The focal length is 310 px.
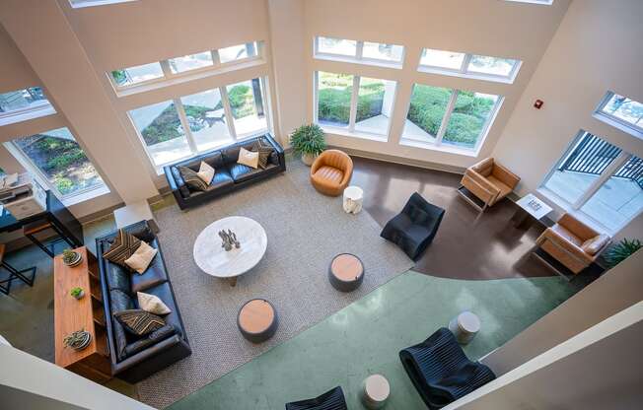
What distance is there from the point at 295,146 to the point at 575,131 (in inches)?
240

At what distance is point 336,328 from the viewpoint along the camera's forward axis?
17.4 feet

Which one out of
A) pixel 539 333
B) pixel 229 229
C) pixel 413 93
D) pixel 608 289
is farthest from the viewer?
pixel 413 93

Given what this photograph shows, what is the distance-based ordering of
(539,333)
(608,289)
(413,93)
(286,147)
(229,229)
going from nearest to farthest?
1. (608,289)
2. (539,333)
3. (229,229)
4. (413,93)
5. (286,147)

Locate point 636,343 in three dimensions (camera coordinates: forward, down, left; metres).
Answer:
(1.76, 0.80, -1.82)

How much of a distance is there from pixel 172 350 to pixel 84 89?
470 cm

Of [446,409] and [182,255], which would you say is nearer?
[446,409]

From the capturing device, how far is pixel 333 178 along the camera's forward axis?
755cm

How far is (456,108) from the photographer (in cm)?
751

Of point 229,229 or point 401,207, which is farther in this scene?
point 401,207

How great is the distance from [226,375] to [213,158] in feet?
15.9

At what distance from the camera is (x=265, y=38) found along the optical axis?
6.85 metres

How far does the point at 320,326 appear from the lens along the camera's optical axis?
17.5 feet

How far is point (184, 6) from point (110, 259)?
4768 millimetres

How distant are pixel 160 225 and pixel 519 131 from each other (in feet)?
27.8

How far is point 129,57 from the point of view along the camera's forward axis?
18.6 feet

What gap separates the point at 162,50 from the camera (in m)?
5.88

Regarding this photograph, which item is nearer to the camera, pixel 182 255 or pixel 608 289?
pixel 608 289

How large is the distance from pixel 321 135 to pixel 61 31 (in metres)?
5.38

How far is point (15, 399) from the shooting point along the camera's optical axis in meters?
1.35

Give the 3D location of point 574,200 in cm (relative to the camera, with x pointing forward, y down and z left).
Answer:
(658, -10, -544)

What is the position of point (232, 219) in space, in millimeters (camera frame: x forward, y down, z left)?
(6492, 303, 1893)

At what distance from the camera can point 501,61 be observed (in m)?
6.56
